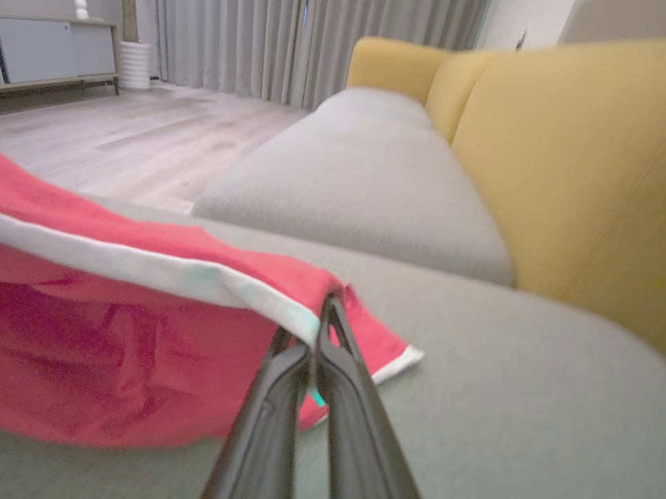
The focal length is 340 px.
How far is it from point (658,247) over to point (335,243)? Answer in inches.
Answer: Roughly 16.5 inches.
Pick the farther one: point (511,219) or point (658,247).
Answer: Looks like point (511,219).
What depth does the camera see point (107,170) at? Answer in inches.
Answer: About 54.6 inches from the camera.
Along the viewing direction, how far away is point (68,159)? Answer in inches.
Answer: That's 55.7 inches.
camera to point (335,243) distance pls
Answer in inches.
Answer: I'd say 21.7 inches.
Work out how far point (546,128) is from the camera's viewpoint. Answer in inches.
Answer: I'd estimate 26.4 inches.
Find the depth of point (20,56). Answer in inches.
Answer: Roughly 70.0 inches from the viewpoint.
Straight-line distance, point (546,128) to point (20,56)? Answer in inches.
Answer: 99.4 inches
